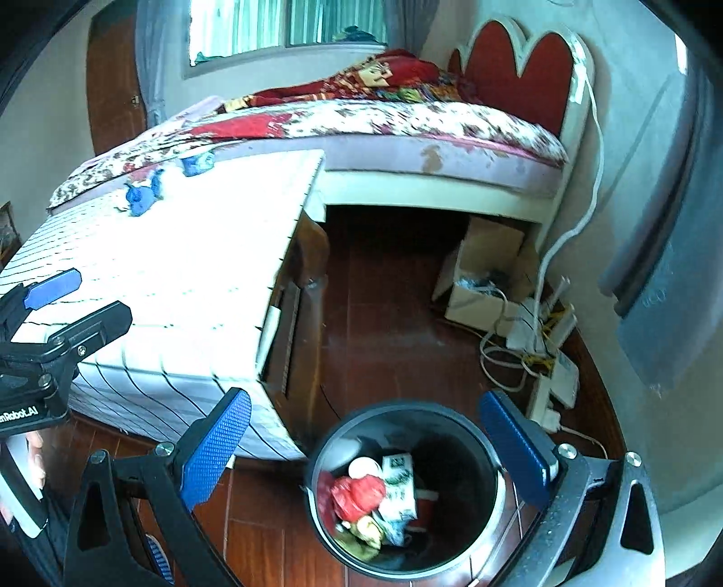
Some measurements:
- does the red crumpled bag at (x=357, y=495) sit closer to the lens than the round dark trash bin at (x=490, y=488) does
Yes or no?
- no
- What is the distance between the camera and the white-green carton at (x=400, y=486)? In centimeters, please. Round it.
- Its depth is about 38 centimeters.
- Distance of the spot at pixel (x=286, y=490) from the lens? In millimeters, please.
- 451 millimeters.
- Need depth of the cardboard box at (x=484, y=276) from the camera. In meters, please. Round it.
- About 0.88 meters from the camera.
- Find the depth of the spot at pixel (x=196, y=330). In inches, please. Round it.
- Looks like 7 inches.
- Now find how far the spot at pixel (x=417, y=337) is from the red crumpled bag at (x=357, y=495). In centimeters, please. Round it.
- Roughly 46 centimeters.
